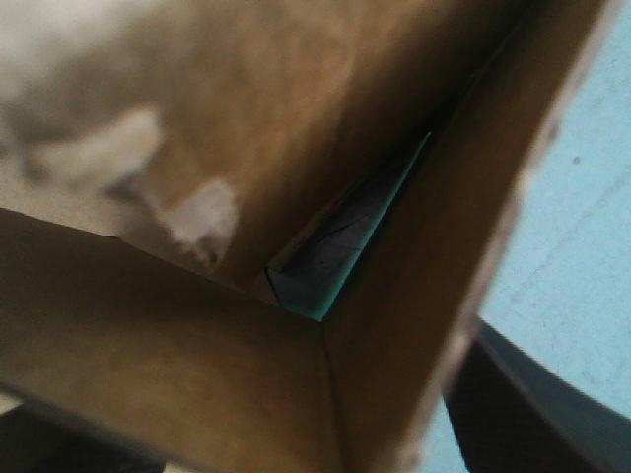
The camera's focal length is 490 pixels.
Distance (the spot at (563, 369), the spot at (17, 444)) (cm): 21.4
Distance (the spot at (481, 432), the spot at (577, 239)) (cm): 15.2
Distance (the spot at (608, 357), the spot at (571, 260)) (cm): 4.4
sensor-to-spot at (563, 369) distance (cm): 21.4
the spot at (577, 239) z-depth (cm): 22.0
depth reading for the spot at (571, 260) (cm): 21.9
